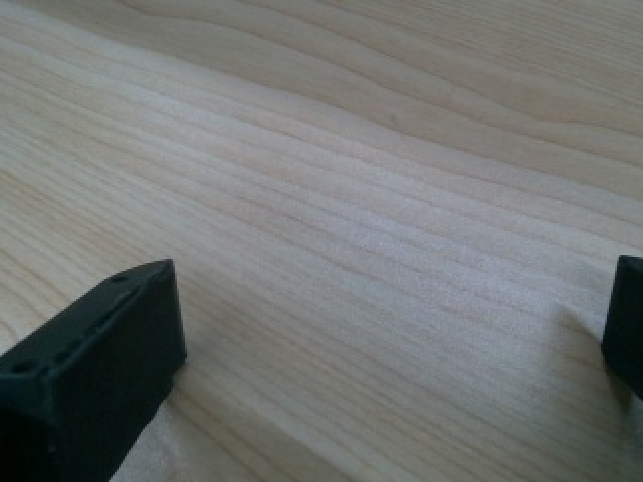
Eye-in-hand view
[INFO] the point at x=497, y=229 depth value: 10.7 cm.
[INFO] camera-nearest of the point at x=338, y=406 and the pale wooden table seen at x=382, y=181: The point at x=338, y=406.
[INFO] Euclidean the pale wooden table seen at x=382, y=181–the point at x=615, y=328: 6.3 cm.
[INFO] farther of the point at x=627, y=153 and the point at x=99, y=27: The point at x=99, y=27.
